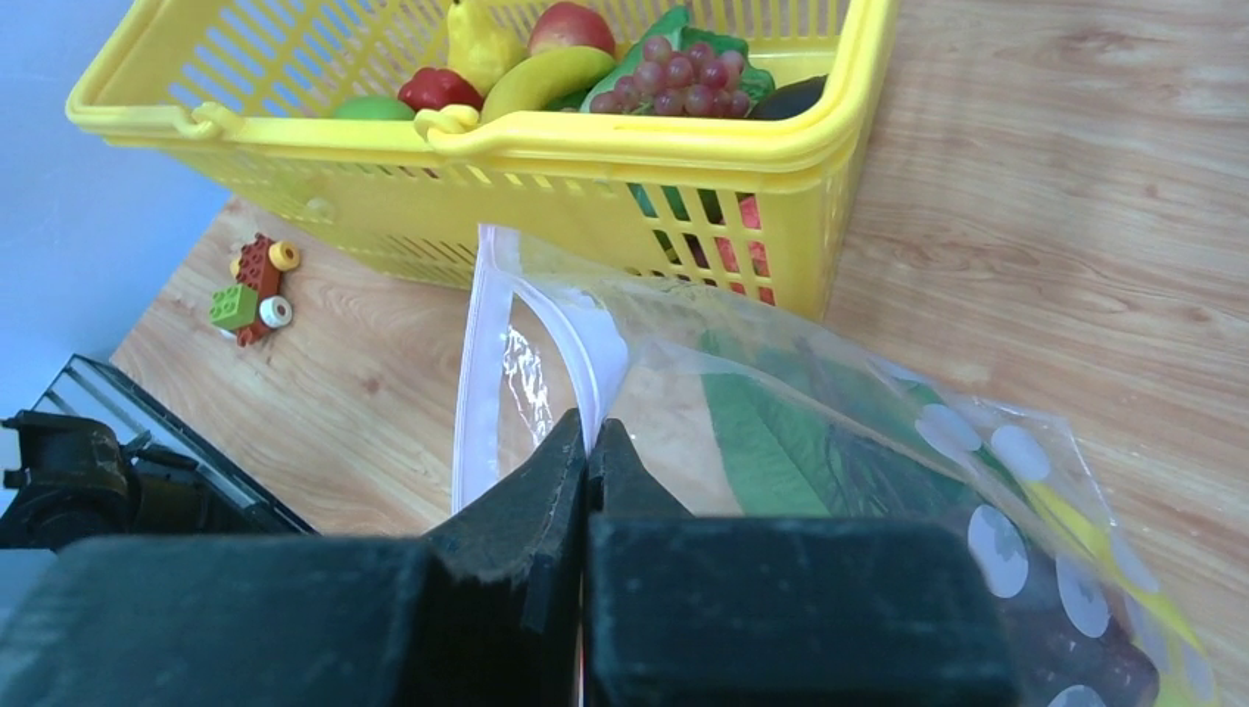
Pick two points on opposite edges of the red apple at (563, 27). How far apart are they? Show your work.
Physical size ≈ 6.1 cm
Edges: (534, 27), (609, 29)
Apparent size = √((609 − 534)² + (29 − 27)²) = 75 px
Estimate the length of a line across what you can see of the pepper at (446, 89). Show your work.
Physical size ≈ 6.0 cm
Edges: (399, 89), (475, 89)
Apparent size = 475 − 399 = 76 px
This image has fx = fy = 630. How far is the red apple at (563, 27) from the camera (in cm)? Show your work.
Depth = focal length × physical size ÷ apparent size = 630 × 6.1 ÷ 75 = 51.2 cm
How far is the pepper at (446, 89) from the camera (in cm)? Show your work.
Depth = focal length × physical size ÷ apparent size = 630 × 6.0 ÷ 76 = 49.7 cm
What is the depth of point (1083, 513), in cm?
31.8
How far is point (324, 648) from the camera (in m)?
0.030
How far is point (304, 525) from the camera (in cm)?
49.0
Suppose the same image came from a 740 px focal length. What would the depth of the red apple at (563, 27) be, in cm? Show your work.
Depth = focal length × physical size ÷ apparent size = 740 × 6.1 ÷ 75 = 60.2 cm
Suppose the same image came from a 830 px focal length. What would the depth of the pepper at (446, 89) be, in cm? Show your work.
Depth = focal length × physical size ÷ apparent size = 830 × 6.0 ÷ 76 = 65.5 cm
